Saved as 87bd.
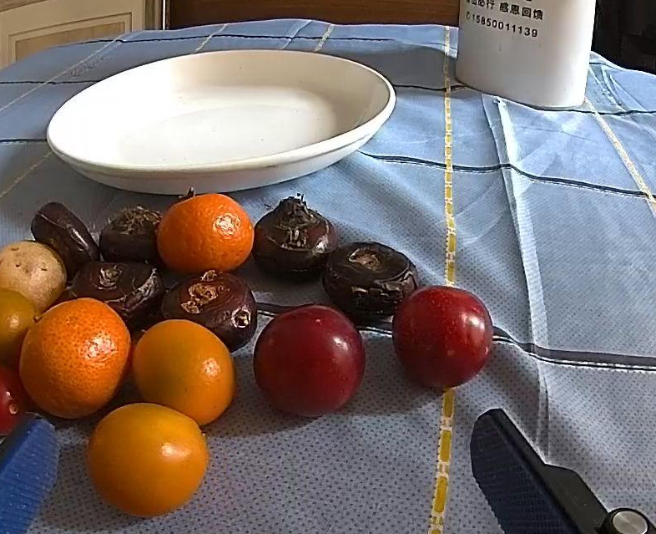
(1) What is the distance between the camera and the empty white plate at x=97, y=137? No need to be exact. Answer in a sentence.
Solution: That's 0.36 m.
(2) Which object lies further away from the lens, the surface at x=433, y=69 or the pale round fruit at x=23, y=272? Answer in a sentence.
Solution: It would be the surface at x=433, y=69.
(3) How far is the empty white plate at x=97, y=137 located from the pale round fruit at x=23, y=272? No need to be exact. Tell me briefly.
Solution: roughly 0.19 m
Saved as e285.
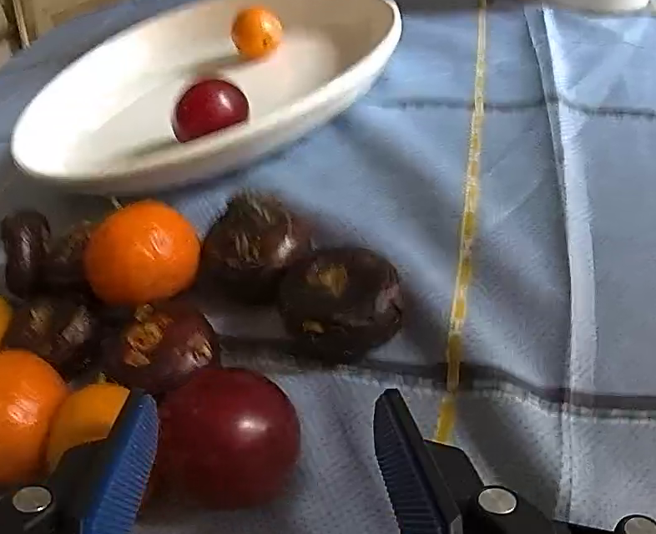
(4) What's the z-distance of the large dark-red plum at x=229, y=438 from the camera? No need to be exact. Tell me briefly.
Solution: Depth: 0.12 m.
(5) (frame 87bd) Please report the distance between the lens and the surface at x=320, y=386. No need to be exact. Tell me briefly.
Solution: About 0.17 m.
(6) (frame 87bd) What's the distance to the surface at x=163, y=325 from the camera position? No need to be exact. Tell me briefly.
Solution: 0.18 m from the camera.
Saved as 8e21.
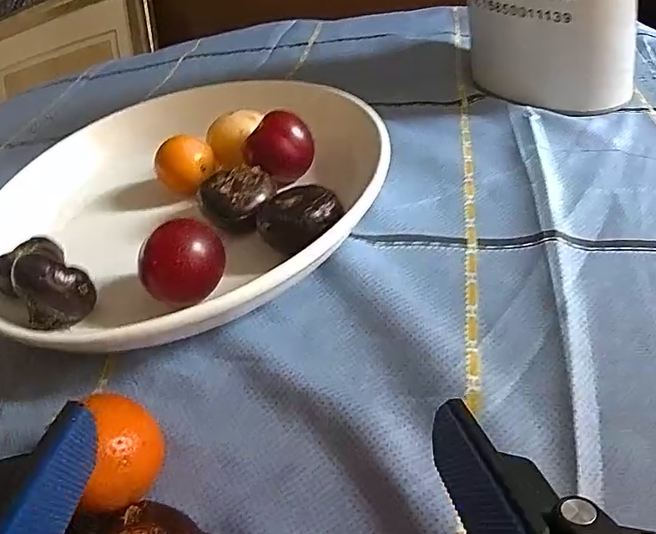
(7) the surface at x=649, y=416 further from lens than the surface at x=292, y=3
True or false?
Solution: false
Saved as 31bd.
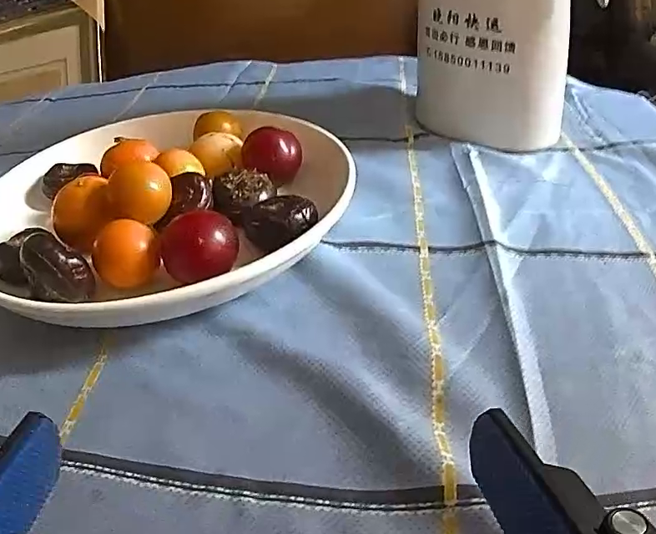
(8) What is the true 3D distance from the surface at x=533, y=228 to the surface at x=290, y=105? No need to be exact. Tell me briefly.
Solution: ~0.29 m
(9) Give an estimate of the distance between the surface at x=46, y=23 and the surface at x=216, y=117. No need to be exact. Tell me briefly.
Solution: roughly 1.02 m
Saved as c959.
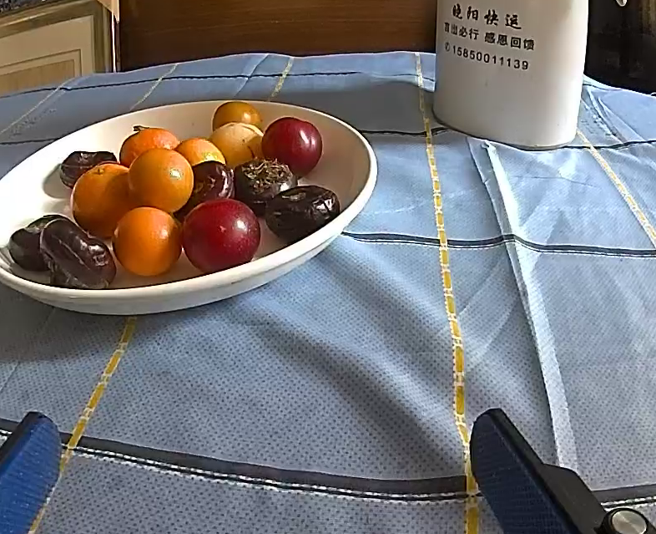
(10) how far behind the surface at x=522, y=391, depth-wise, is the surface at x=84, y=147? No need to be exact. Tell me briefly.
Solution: Roughly 0.16 m farther from the camera.
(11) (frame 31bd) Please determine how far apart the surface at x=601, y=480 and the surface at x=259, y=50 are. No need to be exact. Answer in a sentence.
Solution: My estimate is 1.15 m.
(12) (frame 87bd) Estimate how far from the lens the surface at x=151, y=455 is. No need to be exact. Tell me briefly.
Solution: Roughly 0.14 m from the viewpoint.
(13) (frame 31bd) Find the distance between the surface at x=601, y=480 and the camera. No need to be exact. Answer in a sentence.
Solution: Its depth is about 0.17 m.
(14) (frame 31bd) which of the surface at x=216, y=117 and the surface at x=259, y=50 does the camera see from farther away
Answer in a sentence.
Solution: My answer is the surface at x=259, y=50.
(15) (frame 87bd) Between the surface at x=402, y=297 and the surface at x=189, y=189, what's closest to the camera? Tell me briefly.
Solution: Closer: the surface at x=402, y=297
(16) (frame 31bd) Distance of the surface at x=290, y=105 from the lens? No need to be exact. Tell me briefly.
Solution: Maybe 0.51 m.
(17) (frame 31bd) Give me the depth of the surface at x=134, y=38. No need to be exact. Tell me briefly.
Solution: Maybe 1.10 m.
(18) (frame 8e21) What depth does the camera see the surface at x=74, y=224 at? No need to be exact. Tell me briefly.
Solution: Approximately 0.30 m.
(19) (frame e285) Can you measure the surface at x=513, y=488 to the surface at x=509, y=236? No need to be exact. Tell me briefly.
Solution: Best guess: 0.10 m.
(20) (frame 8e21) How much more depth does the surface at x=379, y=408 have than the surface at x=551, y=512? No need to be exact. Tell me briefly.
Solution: 0.11 m.
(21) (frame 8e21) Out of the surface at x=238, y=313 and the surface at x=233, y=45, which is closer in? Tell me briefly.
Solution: Closer: the surface at x=238, y=313
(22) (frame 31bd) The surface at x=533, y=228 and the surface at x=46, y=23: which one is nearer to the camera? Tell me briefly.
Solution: The surface at x=533, y=228, it seems.
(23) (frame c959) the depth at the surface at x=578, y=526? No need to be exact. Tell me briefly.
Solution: Depth: 0.07 m.
